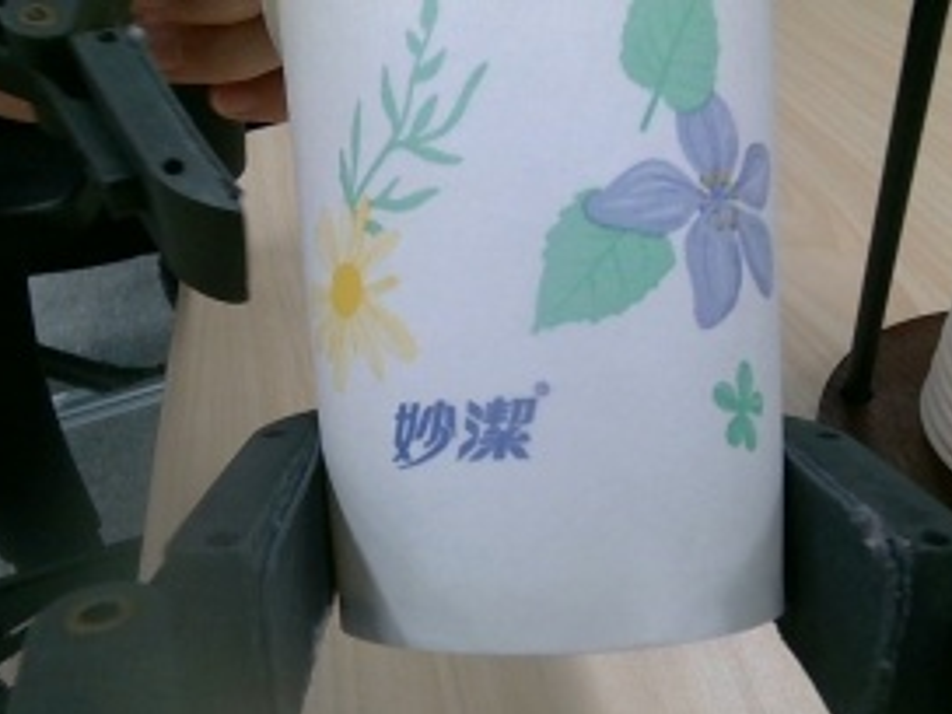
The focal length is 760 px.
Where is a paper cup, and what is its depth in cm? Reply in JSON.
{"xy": [537, 155], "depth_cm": 6.1}
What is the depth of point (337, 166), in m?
0.07
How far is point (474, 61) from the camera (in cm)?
6.1
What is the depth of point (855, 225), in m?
0.28
